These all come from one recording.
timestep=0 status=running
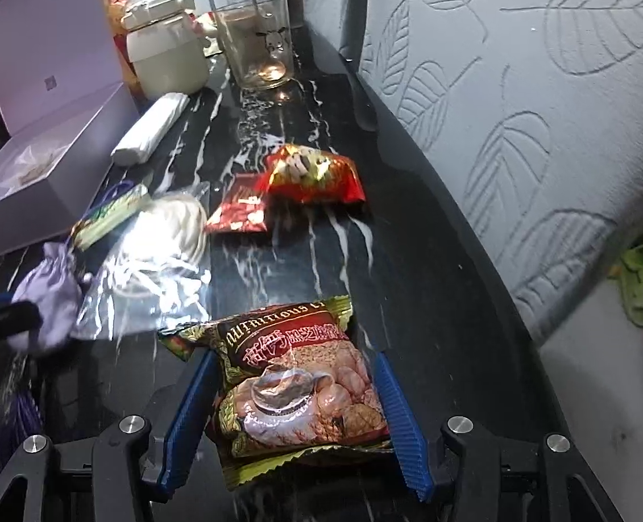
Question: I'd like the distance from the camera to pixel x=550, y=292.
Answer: 17.5 centimeters

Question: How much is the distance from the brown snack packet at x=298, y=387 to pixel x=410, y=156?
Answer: 20.8 centimeters

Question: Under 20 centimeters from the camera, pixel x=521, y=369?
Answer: yes

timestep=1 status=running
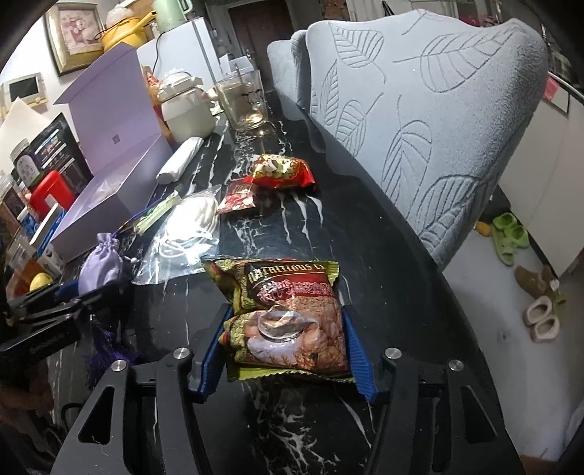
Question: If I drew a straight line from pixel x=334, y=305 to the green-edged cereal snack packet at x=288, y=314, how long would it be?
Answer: 2.3 centimeters

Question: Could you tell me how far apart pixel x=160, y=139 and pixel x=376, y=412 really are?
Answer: 48.7 centimeters

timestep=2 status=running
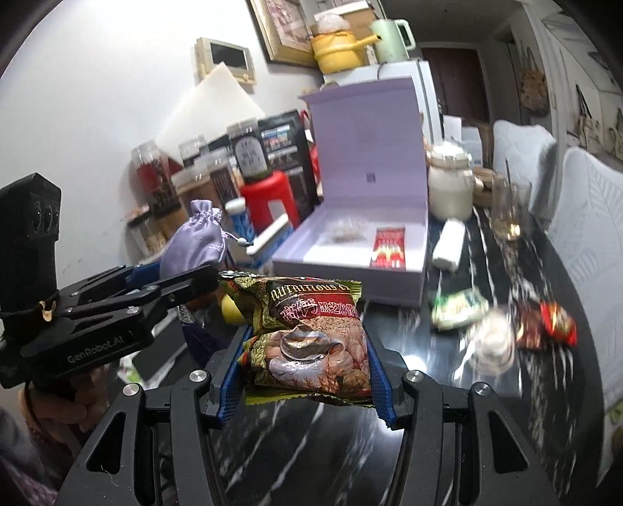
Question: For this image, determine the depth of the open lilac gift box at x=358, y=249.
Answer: 41.7 centimeters

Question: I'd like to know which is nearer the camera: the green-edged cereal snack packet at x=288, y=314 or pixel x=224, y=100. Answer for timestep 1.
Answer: the green-edged cereal snack packet at x=288, y=314

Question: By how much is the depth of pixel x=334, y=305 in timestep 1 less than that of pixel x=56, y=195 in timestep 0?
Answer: 11.8 centimeters

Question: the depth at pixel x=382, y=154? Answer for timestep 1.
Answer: 24.7 centimeters

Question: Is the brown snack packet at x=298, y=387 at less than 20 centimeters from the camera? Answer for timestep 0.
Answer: yes

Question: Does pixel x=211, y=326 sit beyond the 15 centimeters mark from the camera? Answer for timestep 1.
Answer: no

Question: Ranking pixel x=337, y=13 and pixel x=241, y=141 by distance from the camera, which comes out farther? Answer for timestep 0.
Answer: pixel x=337, y=13

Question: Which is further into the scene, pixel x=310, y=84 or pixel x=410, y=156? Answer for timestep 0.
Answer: pixel x=310, y=84

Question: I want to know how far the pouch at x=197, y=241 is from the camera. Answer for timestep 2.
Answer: 15.2 centimeters

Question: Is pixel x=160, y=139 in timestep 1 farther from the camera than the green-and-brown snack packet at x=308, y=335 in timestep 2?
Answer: yes

